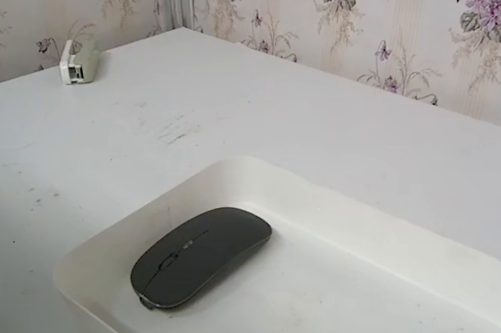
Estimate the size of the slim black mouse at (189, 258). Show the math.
Physical span ≈ 10.4 cm
Edges: (139, 296), (250, 213)
Apparent span = √((250 - 139)² + (296 - 213)²) = 139 px
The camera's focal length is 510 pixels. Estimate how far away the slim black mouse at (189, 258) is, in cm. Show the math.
Depth = focal length · physical span / apparent span = 510 · 10.4 / 139 = 38.2 cm
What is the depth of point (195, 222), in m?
0.396
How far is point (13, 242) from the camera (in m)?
0.411
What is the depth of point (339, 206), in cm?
41.2
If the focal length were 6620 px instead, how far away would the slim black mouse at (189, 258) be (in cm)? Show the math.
Depth = focal length · physical span / apparent span = 6620 · 10.4 / 139 = 495.3 cm
